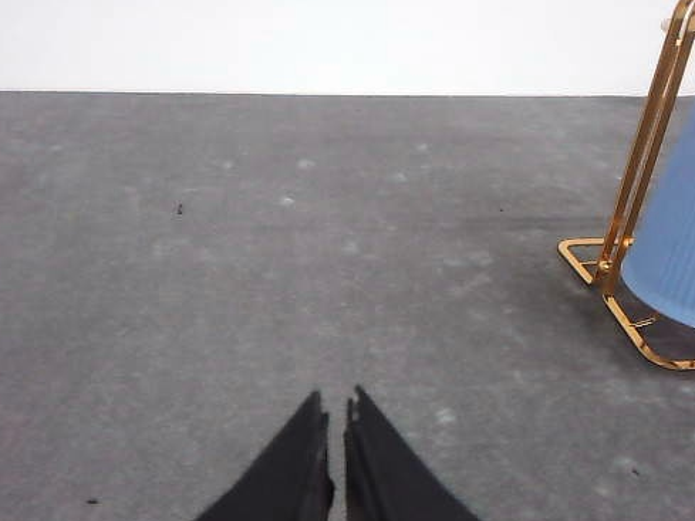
**how far the rack at pixel (654, 115) from the surface at (22, 349)
Answer in cm.**
33.8

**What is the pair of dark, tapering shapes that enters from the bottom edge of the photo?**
Gripper fingers

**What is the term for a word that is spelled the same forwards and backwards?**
A palindrome

**Determine whether the rack at pixel (654, 115) is located at a distance greater than 60 cm from the camera. Write 1 for yes and 0 for no.**
0

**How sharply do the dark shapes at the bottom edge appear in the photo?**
They appear rather blurry and out of focus.

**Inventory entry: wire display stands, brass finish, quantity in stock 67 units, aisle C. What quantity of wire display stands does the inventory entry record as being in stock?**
67 units

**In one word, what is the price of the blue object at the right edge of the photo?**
Unknowable

**Measure how much further back the surface at (672, 4) is relative to the surface at (395, 470). Answer in cm.**
59.9

